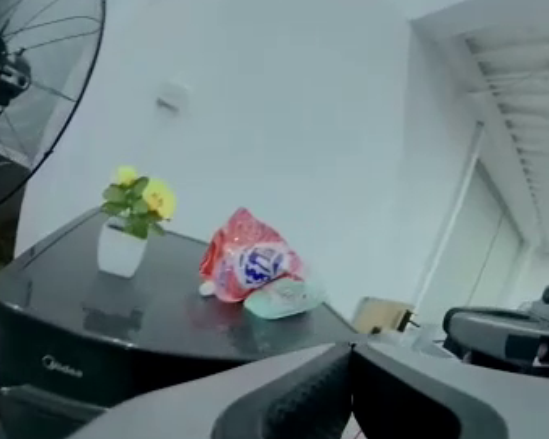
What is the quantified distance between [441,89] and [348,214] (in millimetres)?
1168

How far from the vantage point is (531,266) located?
10.384 feet

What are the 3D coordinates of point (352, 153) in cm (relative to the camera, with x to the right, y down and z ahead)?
(38.9, -35.0, 119.2)

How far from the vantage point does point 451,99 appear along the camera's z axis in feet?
4.573

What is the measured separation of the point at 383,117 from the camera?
120.8 cm

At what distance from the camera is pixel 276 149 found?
41.63 inches

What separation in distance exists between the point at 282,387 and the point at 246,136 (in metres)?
1.020

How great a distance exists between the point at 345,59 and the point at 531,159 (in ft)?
8.547

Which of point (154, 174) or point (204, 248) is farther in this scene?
point (154, 174)

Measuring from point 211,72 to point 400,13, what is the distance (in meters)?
1.174

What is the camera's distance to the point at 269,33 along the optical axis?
3.006 feet

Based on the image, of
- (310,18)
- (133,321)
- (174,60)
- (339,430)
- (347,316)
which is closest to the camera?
(339,430)

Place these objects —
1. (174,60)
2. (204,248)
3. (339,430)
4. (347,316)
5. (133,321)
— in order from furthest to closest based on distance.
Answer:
(347,316), (174,60), (204,248), (133,321), (339,430)

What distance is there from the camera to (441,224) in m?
1.678

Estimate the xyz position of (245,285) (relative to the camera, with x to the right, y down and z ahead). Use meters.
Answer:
(-0.053, 0.115, 0.429)

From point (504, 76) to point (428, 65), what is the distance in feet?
2.492

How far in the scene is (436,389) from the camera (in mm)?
54

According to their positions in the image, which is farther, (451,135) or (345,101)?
(451,135)

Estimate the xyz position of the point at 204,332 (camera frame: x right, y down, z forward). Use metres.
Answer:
(-0.097, 0.148, 0.316)

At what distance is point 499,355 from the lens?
0.361ft

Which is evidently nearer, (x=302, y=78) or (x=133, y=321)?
(x=133, y=321)

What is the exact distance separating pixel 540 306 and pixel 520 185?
3540 millimetres

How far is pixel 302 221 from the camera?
1.179m
